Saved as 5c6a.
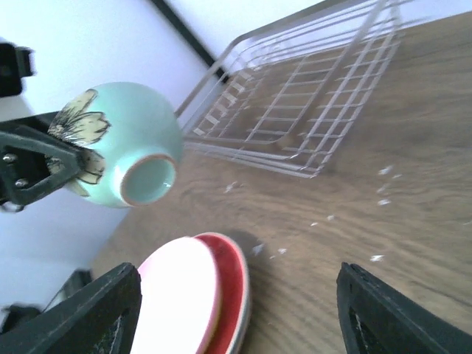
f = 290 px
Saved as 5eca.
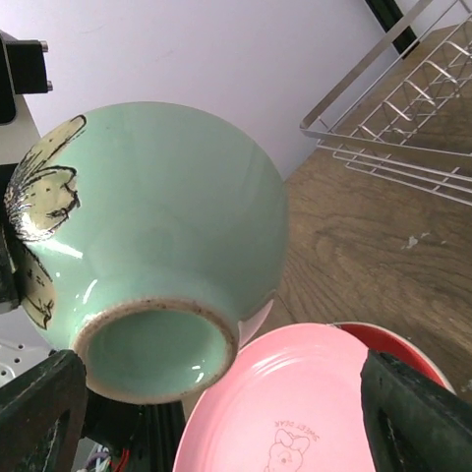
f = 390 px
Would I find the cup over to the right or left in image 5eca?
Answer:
left
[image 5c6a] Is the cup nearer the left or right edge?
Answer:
left
